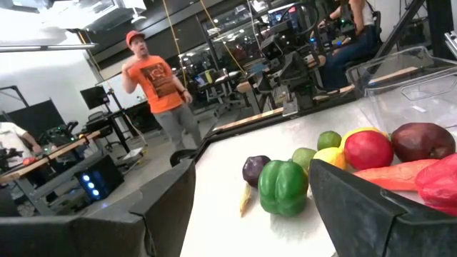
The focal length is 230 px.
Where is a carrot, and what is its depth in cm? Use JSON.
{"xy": [394, 178], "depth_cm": 30.6}
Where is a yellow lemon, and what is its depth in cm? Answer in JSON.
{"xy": [330, 154], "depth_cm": 37.7}
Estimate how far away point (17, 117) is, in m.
3.239
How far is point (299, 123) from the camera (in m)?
0.679
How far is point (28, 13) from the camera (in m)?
3.412
